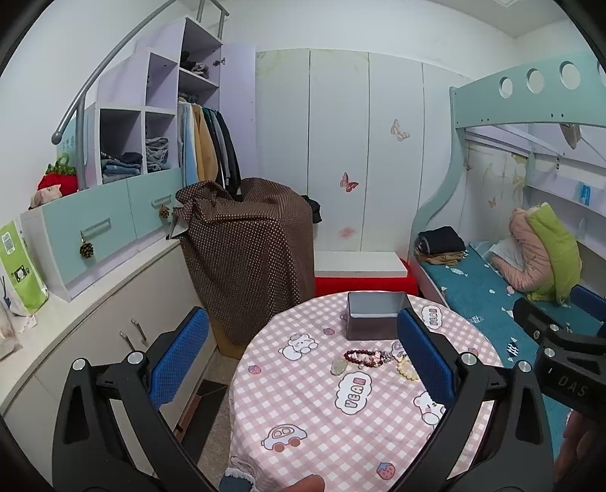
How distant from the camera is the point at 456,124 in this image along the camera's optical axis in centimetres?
120.3

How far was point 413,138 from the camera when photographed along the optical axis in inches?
52.79

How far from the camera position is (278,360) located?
0.421 metres

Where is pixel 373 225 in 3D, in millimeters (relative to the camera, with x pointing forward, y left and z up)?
(1597, -493, 129)

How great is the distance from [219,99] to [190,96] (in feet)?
0.655

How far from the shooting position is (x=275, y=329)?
0.512 m

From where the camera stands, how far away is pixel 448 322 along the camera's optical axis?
1.590 feet

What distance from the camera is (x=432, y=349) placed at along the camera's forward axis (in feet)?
0.239

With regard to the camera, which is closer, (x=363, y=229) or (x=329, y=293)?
(x=329, y=293)

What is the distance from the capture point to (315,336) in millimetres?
487

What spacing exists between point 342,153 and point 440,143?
0.723m

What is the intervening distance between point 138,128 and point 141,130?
0.81 inches

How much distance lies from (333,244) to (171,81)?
1.478 metres

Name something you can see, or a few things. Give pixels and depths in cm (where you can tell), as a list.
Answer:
- box (373,320): 44.4 cm
- low cabinet (95,322)

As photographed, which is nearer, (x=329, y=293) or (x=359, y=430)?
(x=359, y=430)

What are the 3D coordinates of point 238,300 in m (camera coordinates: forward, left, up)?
(1.003, 0.295, -0.258)

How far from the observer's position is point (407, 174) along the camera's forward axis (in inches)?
56.67

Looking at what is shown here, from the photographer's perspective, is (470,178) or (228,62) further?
(470,178)
